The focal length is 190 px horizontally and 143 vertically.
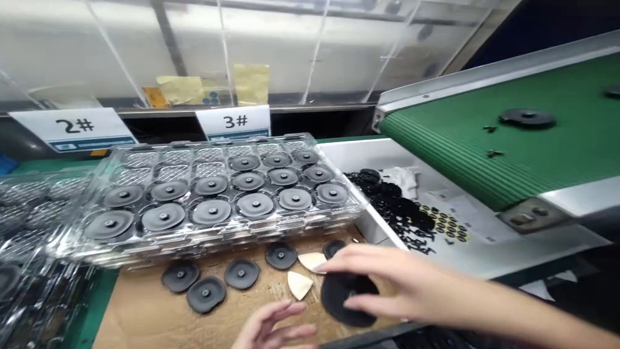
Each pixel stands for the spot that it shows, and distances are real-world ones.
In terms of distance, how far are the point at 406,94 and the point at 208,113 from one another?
0.505 metres

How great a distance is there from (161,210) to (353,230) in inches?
16.04

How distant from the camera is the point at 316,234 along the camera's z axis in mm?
461

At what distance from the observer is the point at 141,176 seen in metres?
0.344

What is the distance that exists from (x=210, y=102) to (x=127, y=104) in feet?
0.663

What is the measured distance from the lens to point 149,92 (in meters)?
0.417

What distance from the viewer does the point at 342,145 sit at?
0.639 m

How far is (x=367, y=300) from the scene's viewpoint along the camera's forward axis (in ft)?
0.584

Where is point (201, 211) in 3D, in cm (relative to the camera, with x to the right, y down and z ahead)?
(-18.2, 8.2, 29.1)

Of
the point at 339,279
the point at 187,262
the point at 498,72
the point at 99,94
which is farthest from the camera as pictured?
the point at 498,72

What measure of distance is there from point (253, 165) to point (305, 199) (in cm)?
15.8

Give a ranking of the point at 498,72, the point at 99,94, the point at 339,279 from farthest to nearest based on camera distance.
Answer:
the point at 498,72 > the point at 99,94 > the point at 339,279

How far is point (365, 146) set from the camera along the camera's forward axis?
2.204ft

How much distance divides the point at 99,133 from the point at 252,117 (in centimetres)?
43.6

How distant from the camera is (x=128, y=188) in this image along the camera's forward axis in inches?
11.91

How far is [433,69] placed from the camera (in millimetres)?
686

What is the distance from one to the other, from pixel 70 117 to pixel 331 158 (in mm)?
721

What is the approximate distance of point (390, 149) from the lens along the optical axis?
71.4cm

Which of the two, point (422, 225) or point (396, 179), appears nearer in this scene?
point (422, 225)

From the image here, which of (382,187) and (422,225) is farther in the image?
(382,187)

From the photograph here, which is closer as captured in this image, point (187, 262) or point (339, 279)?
point (339, 279)

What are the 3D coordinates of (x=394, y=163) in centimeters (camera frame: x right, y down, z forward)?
(28.3, -5.1, 72.0)

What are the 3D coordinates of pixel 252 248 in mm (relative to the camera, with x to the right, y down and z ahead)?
(-122, 209, 384)
